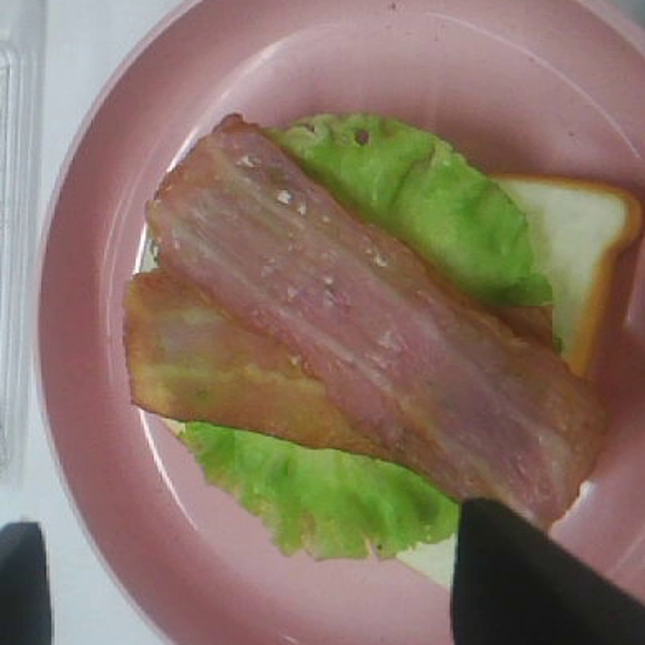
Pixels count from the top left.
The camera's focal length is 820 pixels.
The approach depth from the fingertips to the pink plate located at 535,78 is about 106 mm.
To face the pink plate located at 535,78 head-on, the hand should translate 74 mm right and 63 mm up.
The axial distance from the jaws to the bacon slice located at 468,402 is 70 mm.
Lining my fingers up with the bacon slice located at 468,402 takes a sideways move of 55 mm right.
